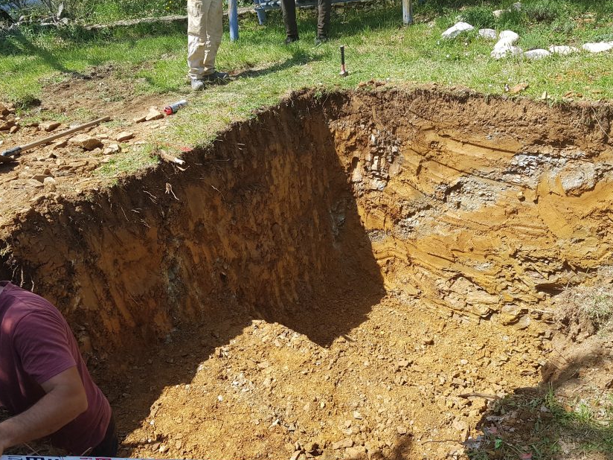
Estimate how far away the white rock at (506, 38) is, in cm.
742.2
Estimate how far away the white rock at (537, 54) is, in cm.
678.5
